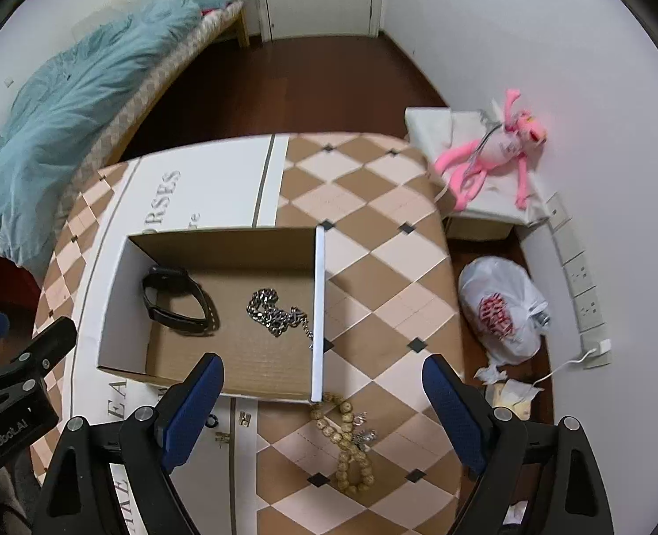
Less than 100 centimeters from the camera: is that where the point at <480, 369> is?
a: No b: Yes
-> b
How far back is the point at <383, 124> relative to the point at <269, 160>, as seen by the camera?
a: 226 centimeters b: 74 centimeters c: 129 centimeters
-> b
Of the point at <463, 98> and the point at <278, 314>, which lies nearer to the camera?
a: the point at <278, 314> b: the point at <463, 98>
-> a
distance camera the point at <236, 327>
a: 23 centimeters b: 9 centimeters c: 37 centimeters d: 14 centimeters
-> a
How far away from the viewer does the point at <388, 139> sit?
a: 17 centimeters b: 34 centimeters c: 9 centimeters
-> b
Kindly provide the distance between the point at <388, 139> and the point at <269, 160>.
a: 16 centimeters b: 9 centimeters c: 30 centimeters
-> a
